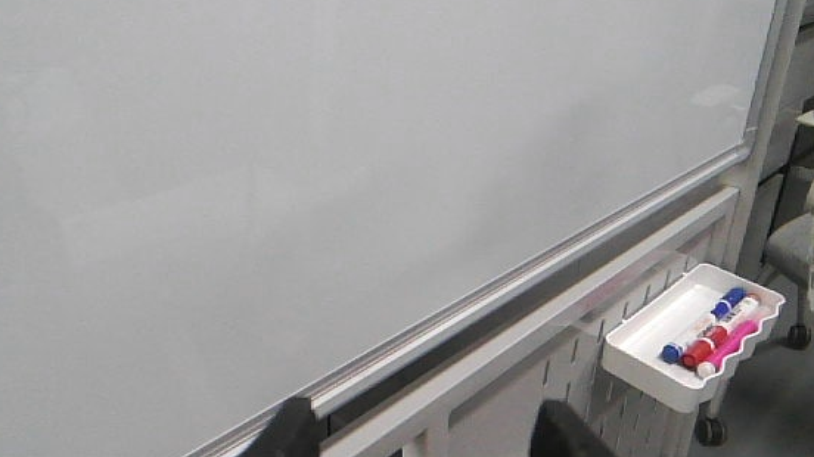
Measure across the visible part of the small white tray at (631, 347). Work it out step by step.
Actual span ≈ 9.5 cm
Opposite edges: (657, 297), (734, 370)
Span in the image = √((734 − 657)² + (370 − 297)²) = 106 px
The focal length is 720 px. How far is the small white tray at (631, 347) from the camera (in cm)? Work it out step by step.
Depth = focal length × actual span ÷ span in the image = 720 × 9.5 ÷ 106 = 64.5 cm
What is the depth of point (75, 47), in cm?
20.8
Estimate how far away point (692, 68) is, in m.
0.550
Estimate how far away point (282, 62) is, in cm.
26.4
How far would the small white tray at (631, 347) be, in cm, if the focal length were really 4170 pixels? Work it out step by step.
Depth = focal length × actual span ÷ span in the image = 4170 × 9.5 ÷ 106 = 373.7 cm
